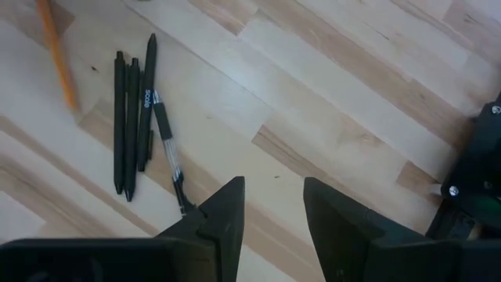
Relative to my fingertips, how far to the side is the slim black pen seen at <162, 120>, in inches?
4.0 inches to the left
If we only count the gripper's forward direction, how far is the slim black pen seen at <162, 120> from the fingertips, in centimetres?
about 15.3 centimetres
